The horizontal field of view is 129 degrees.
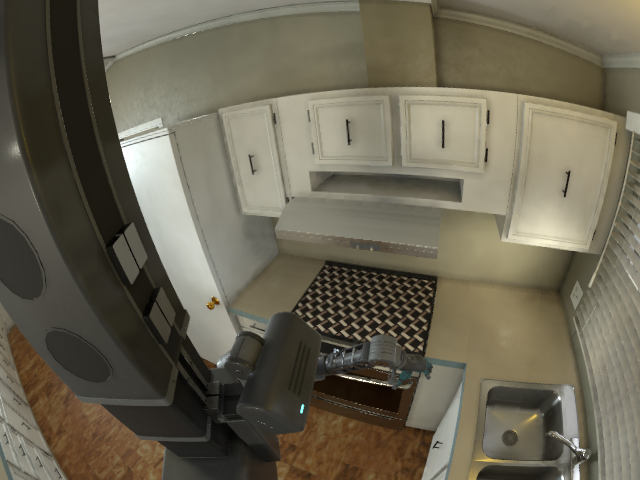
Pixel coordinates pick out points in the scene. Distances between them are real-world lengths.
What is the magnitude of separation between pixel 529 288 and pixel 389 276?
93.0 centimetres

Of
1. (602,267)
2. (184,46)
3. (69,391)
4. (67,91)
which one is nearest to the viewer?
(67,91)

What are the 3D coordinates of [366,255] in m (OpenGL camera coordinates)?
(0.302, -0.101, -1.827)

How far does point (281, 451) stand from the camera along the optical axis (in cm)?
158.8

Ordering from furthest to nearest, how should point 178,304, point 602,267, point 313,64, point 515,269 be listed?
point 515,269, point 313,64, point 602,267, point 178,304

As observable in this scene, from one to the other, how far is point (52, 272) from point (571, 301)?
6.309ft

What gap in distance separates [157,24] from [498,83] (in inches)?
75.13

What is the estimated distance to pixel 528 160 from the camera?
2.892 ft

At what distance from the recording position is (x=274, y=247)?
2.09 m

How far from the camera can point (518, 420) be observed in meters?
0.91

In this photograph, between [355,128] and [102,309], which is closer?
[102,309]

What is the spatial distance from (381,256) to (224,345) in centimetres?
132.5

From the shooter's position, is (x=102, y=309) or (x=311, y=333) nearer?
(x=102, y=309)

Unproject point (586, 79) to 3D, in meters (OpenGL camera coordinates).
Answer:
(1.266, 0.763, -0.761)

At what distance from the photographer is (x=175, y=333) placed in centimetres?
31.7

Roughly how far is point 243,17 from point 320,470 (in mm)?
2885

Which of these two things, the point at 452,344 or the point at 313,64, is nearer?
the point at 452,344

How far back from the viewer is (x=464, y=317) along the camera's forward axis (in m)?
1.35

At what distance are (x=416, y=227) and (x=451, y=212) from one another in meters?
0.49

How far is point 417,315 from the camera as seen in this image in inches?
55.65

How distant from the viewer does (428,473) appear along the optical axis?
1134 millimetres

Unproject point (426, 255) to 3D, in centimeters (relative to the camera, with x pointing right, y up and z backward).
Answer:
(41.9, -6.1, -106.3)

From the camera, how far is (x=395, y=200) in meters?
1.24
